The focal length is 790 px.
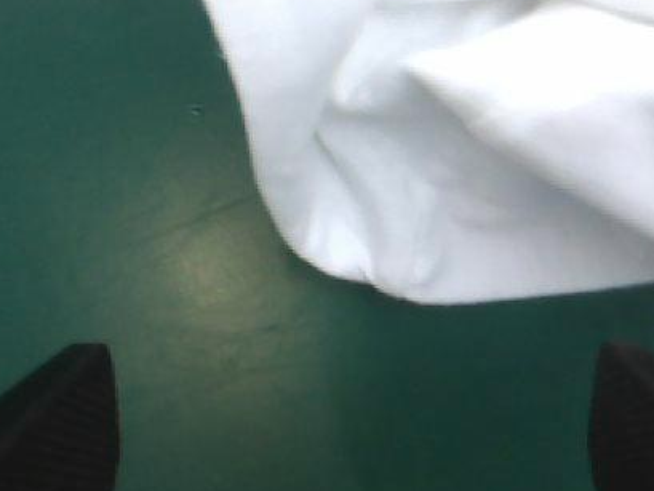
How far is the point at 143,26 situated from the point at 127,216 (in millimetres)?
40

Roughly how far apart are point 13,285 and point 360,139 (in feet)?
0.276

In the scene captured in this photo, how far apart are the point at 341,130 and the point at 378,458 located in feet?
0.228

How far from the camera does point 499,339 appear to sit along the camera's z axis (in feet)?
0.521

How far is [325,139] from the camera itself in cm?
15.6

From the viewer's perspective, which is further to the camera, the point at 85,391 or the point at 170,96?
the point at 170,96

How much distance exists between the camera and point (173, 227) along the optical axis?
0.168m

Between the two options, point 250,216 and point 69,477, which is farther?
point 250,216

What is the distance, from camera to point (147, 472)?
0.596 feet

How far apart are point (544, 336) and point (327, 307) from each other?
4.4cm

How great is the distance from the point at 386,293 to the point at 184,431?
0.180 feet

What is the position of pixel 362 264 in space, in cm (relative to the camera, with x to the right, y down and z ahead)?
(0.7, 0.4, 16.1)

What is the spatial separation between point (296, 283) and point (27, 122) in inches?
2.62

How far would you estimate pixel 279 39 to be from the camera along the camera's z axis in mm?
151

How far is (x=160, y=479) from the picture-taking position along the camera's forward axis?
0.595ft

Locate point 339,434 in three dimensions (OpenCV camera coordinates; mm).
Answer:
(3, 40, 170)

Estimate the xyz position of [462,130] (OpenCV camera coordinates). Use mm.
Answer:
(26, -22, 150)

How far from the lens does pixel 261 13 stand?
15.1 cm

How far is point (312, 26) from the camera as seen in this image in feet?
0.491

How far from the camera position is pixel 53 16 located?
163 mm
